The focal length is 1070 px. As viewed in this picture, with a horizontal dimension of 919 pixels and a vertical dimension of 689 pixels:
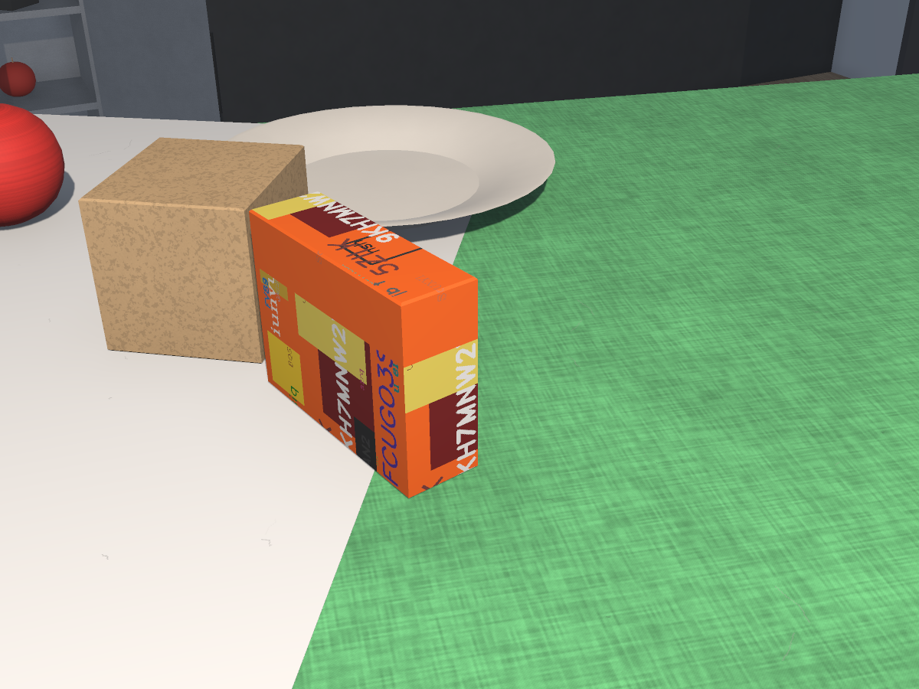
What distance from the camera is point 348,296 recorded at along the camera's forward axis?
0.33m

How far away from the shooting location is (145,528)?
332mm

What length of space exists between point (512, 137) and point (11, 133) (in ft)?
0.86

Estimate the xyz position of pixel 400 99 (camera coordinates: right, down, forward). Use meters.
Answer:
(-0.170, -0.712, 3.096)

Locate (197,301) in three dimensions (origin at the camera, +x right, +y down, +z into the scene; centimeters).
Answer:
(-10.1, -1.7, 41.0)

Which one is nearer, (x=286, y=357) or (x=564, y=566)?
(x=564, y=566)

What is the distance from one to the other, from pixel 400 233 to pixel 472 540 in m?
0.23

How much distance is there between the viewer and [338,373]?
356 millimetres

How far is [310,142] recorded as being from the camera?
619 millimetres

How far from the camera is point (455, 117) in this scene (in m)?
0.64

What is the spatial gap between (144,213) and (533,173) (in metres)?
0.23

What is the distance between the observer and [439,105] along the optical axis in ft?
10.37

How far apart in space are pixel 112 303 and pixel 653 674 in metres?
0.25

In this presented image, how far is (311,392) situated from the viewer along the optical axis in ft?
1.24

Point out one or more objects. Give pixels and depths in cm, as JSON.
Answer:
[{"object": "box", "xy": [186, 245], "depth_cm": 39.8}]

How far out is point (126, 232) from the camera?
1.313 feet

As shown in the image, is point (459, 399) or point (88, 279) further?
point (88, 279)

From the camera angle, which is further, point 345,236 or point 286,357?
point 286,357
